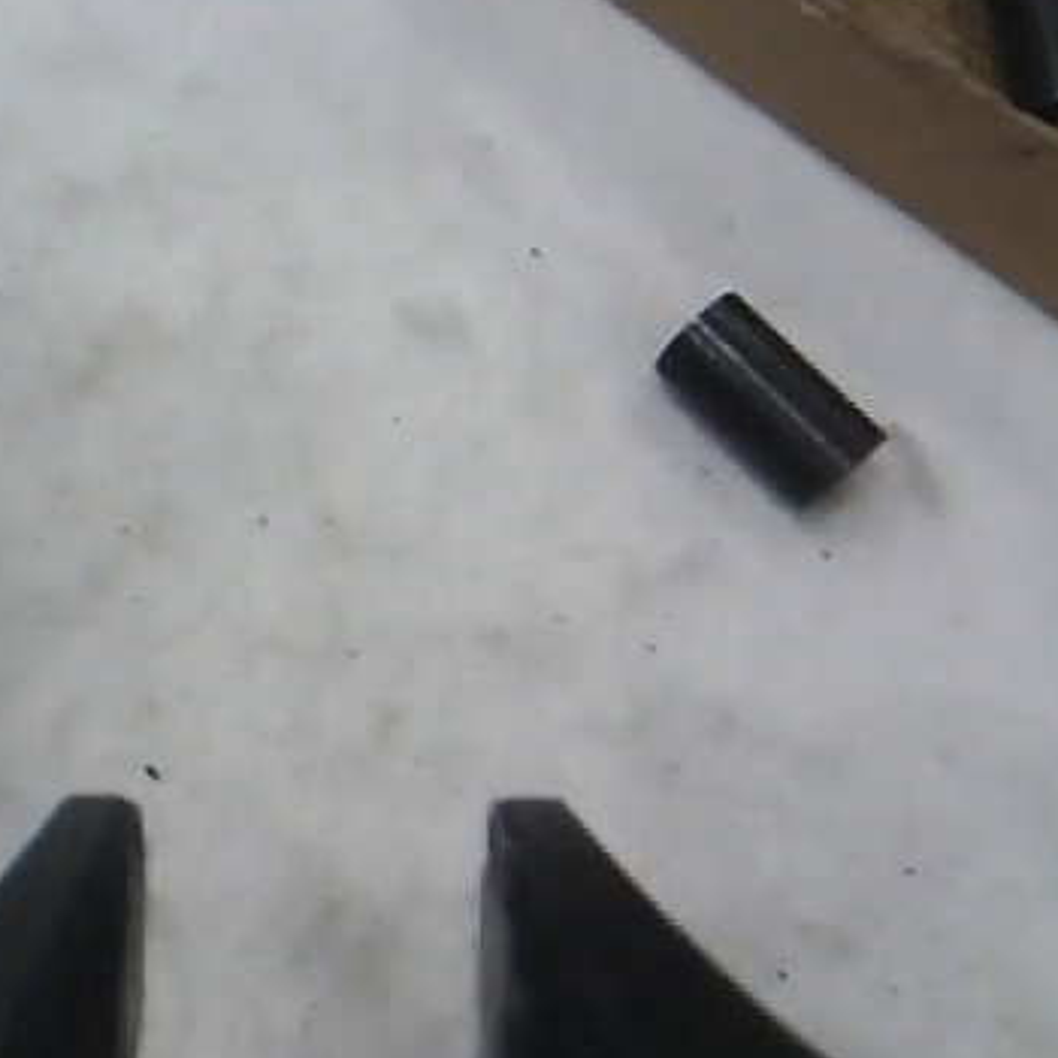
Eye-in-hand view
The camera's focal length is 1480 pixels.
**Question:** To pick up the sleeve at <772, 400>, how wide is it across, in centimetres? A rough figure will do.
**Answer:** 2 centimetres

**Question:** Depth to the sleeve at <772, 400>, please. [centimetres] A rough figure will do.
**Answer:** 23 centimetres

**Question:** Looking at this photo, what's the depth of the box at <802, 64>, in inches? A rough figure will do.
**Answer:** 10 inches

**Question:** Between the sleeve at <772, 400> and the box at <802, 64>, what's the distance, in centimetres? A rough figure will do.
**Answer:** 6 centimetres

